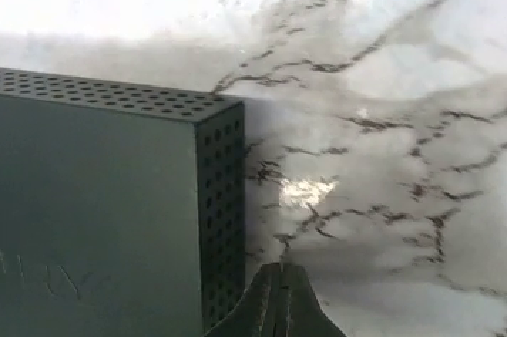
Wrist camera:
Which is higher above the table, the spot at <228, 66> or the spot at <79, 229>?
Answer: It's the spot at <79, 229>.
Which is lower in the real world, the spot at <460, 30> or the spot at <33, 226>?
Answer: The spot at <460, 30> is lower.
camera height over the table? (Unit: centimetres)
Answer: It's 13 centimeters up.
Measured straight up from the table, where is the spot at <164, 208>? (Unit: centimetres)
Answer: Its height is 3 centimeters.
